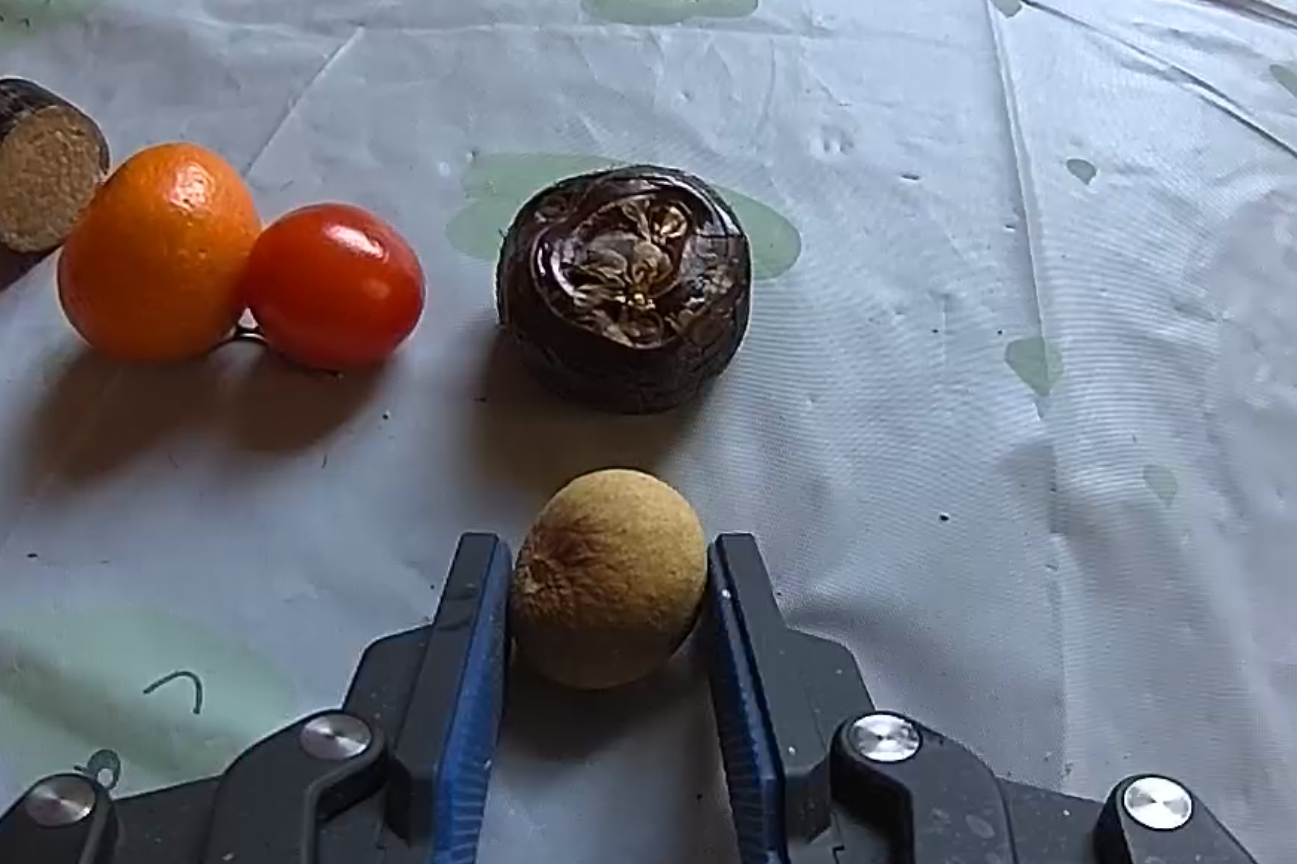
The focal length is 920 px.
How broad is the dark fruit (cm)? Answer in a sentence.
From the image, the width of the dark fruit is estimated at 4 cm.
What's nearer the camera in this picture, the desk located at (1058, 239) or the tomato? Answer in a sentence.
Comparing the desk and the tomato, the smaller distance from the camera belongs to the tomato.
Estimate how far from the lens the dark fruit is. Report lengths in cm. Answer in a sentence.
Seen from the camera, the dark fruit lies at a depth of 14 cm.
